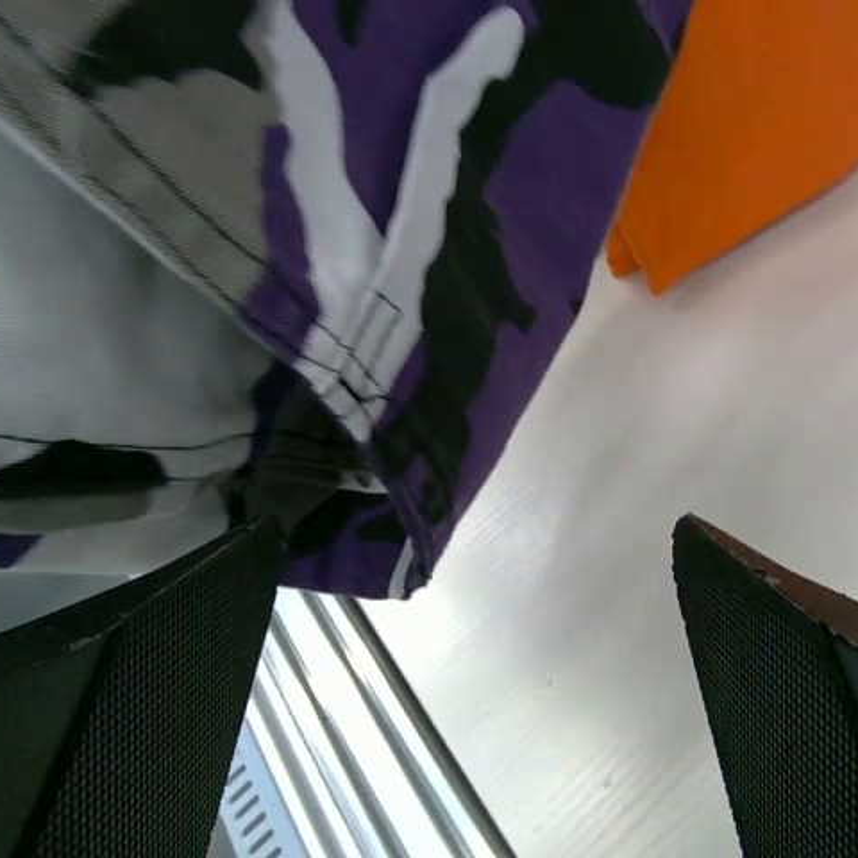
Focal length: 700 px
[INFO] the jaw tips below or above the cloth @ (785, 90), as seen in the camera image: Below.
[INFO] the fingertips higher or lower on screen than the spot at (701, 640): Higher.
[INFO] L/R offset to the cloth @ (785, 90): 15.7 centimetres to the right.
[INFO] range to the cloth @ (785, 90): 35.7 centimetres.
